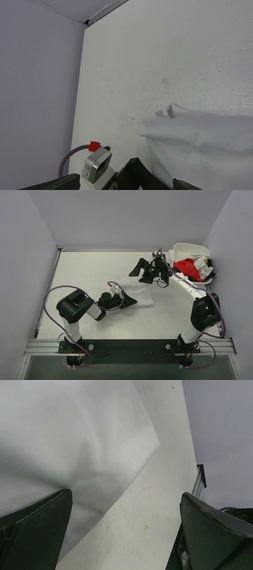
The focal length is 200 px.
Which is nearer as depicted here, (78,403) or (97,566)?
(78,403)

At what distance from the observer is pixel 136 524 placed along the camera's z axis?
0.870 feet

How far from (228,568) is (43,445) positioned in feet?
0.409

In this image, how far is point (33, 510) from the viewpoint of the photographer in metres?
0.101

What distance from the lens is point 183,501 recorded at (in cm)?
13.8

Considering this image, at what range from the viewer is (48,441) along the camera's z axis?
0.138 meters

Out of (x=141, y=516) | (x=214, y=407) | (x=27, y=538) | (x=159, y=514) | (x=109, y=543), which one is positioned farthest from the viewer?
(x=214, y=407)

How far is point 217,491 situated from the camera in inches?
28.72

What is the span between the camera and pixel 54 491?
14.7 centimetres

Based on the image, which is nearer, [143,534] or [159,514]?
[143,534]

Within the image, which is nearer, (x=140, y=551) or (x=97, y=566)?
(x=97, y=566)

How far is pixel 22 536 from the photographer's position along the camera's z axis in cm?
8.5

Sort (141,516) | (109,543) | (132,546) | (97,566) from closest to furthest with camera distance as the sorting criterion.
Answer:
(97,566)
(109,543)
(132,546)
(141,516)

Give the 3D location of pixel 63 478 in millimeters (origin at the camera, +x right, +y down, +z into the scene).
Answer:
(-47, 2, 149)

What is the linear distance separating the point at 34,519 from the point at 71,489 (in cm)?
6.6

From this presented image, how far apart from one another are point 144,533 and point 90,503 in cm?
13.3

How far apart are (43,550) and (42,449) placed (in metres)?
0.064

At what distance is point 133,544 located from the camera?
0.256 m

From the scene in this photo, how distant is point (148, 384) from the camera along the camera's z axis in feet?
1.121

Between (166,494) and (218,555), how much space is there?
29.9cm

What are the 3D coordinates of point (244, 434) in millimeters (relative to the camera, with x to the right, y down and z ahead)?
(370, -126, 605)

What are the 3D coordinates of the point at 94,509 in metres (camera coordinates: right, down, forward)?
(-0.030, 0.032, 0.187)

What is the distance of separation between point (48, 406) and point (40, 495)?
0.210ft
